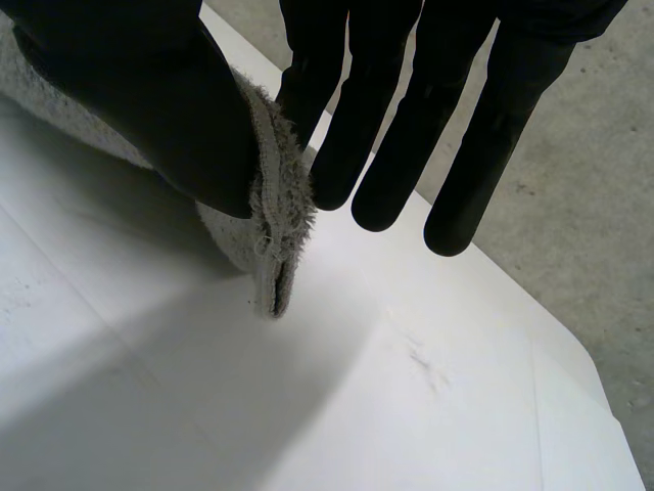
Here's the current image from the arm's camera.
For point 576,446 versus point 326,423, the deeper object is point 576,446.
For point 372,333 versus point 46,355, the deeper object is point 372,333.
For point 555,110 versus point 184,428, the deeper object is point 555,110.
The direct distance between point 576,446 and point 184,428 works out to 0.337 m.
